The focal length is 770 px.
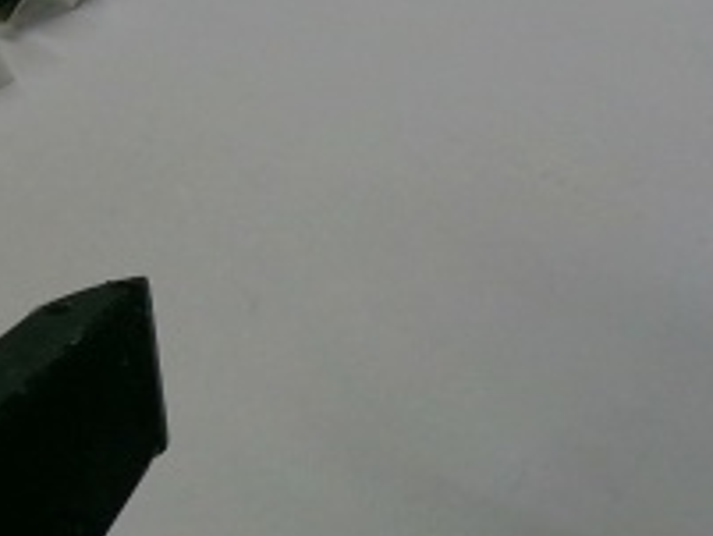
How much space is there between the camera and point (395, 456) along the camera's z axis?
0.525ft

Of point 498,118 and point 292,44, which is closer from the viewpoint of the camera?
point 498,118

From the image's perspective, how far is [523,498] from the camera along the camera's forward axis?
0.149 metres

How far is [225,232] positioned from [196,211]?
0.013 meters

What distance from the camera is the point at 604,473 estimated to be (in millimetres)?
150

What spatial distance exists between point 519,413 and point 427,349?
27 mm

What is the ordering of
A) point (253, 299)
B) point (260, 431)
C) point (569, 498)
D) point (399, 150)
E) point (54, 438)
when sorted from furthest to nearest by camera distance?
1. point (399, 150)
2. point (253, 299)
3. point (260, 431)
4. point (569, 498)
5. point (54, 438)

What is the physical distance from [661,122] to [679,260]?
0.187ft

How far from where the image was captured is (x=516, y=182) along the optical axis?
8.34 inches

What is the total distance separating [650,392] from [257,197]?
0.119 metres

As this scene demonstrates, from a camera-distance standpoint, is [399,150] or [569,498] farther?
[399,150]

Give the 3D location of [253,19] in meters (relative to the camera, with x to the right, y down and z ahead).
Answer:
(-0.037, -0.092, 0.289)

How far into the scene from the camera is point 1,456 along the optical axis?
68 millimetres

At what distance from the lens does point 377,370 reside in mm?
175

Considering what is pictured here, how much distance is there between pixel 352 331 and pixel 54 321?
0.347ft

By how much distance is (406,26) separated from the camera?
275 mm

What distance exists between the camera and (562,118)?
22.8 centimetres

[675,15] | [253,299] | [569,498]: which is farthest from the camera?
[675,15]

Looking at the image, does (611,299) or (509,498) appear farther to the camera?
(611,299)

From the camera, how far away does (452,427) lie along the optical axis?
0.533 ft

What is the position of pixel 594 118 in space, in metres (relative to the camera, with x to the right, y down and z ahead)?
(0.072, -0.045, 0.226)

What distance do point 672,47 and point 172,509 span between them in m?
0.207

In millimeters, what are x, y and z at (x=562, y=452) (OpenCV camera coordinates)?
(42, 38, 155)
